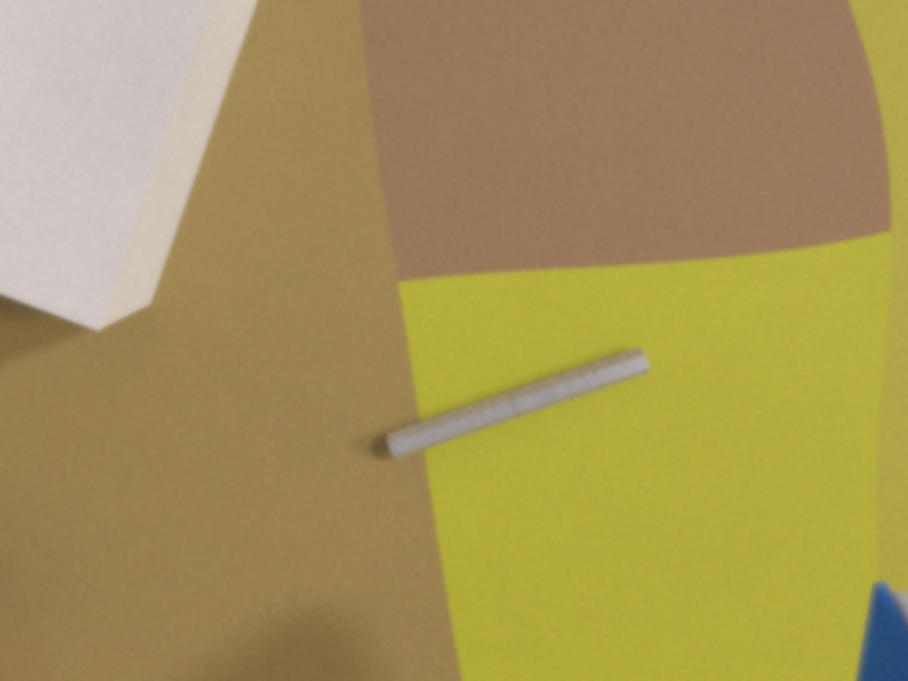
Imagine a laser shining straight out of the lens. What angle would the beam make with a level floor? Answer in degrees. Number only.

81

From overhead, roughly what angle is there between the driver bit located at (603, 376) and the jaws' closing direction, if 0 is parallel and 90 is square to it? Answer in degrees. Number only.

20

